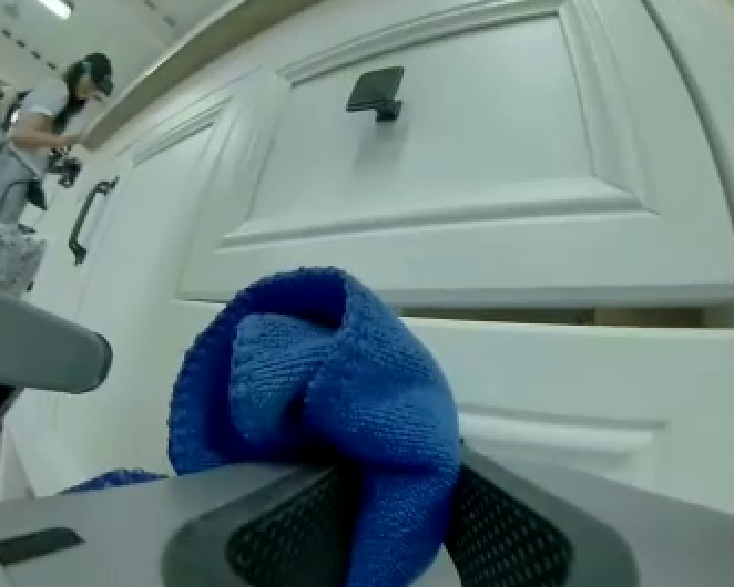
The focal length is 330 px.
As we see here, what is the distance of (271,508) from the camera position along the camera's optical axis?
65 millimetres

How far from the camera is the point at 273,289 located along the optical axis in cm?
10.2

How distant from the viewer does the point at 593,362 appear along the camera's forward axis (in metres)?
0.089

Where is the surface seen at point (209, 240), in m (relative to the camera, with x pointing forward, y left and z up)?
(0.213, 0.104, 0.034)

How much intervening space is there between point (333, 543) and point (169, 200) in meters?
0.306

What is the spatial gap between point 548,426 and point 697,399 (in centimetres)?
4.7

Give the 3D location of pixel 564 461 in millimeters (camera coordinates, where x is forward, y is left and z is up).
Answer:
(86, -58, -52)

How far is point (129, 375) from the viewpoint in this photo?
22.7 cm

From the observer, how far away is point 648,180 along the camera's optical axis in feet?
0.311

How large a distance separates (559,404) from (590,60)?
15.7cm

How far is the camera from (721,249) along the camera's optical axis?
7.5 centimetres

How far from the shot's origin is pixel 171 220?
0.267 m

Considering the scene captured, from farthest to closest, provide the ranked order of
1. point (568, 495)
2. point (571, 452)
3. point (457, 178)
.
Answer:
1. point (457, 178)
2. point (571, 452)
3. point (568, 495)

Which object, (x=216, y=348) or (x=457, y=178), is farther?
(x=457, y=178)

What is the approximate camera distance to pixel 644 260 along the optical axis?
0.089 m

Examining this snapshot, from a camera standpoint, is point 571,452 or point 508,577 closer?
point 508,577

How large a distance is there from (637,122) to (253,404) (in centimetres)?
17.2

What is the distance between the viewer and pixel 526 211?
0.380ft

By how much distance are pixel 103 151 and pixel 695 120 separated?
32.66 inches

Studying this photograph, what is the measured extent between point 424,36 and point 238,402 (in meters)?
0.225

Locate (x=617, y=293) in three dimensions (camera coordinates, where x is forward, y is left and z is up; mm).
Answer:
(92, -81, -1)

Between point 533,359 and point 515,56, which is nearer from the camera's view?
point 533,359

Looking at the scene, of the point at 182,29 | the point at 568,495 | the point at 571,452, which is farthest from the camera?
the point at 182,29
